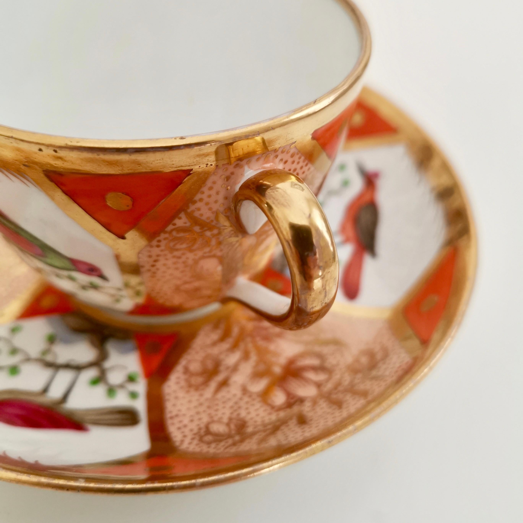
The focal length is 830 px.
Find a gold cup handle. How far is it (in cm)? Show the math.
Location: (296, 249)
Opposite edges: (276, 169), (304, 327)
Span in pixels = √((304 − 276)² + (327 − 169)²) = 160 px
True span ≈ 3.0 cm
Depth = focal length × true span ÷ span in pixels = 830 × 3.0 ÷ 160 = 15.6 cm
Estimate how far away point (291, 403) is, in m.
0.185
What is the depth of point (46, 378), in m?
0.188
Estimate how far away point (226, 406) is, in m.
0.185
